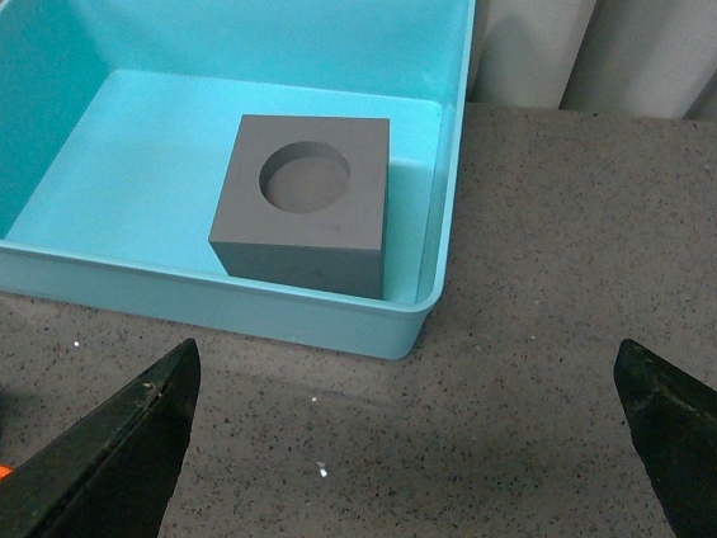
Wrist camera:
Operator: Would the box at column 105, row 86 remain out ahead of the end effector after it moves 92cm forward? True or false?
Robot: false
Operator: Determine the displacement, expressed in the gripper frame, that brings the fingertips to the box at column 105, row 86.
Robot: left by 22.9cm, then down by 3.5cm, then forward by 37.3cm
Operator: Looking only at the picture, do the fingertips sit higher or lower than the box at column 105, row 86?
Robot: lower
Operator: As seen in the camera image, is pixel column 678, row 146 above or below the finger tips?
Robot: above
